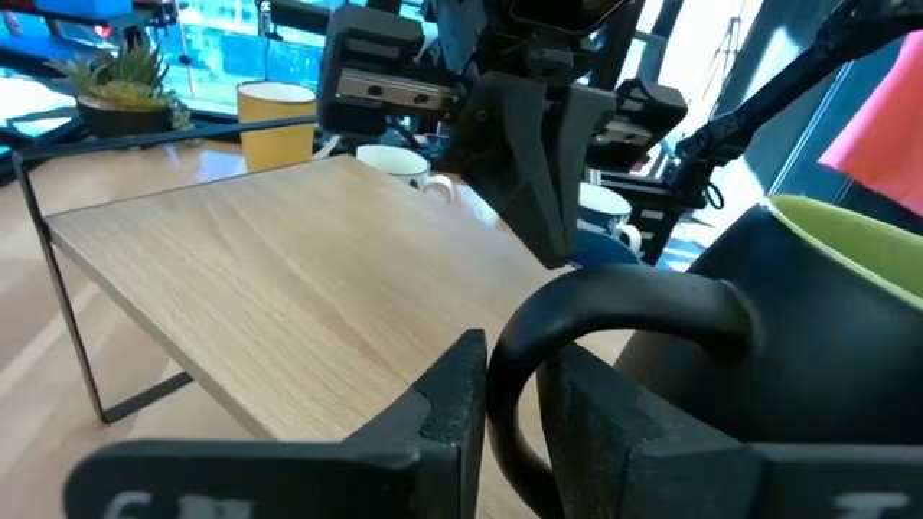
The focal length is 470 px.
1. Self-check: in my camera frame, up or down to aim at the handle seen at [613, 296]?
Go up to aim at the handle seen at [613, 296].
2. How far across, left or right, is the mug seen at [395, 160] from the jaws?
Probably 85 mm to the left.
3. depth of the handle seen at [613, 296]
About 89 mm.
